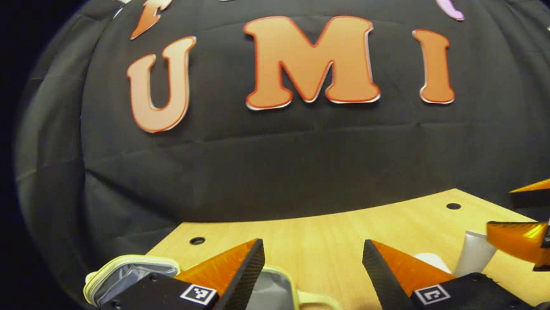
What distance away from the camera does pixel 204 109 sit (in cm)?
55.2

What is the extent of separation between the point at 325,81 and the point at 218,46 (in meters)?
0.34

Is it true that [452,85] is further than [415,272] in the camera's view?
Yes

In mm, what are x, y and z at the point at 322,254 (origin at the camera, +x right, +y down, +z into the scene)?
(107, 280, 434)

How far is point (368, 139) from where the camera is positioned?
0.55 m

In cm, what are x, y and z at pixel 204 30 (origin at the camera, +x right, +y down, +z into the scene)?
(-24.6, -43.6, 49.2)

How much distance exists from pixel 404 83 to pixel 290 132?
15.48 inches

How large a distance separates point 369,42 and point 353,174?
47.0 centimetres

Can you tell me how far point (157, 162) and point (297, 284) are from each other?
578 mm

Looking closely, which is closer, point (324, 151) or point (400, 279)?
point (400, 279)

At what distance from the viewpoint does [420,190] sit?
22.35 inches

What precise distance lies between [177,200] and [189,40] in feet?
1.96

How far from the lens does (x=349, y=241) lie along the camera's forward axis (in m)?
0.46

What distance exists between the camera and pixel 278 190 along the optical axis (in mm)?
610

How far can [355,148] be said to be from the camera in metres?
0.56

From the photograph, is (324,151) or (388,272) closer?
(388,272)

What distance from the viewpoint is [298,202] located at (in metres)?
0.62

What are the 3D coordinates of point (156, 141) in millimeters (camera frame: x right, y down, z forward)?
(-389, -52, 578)

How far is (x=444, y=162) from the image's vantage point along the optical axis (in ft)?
1.69

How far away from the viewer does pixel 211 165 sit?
594mm

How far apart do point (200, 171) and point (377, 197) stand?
583 mm
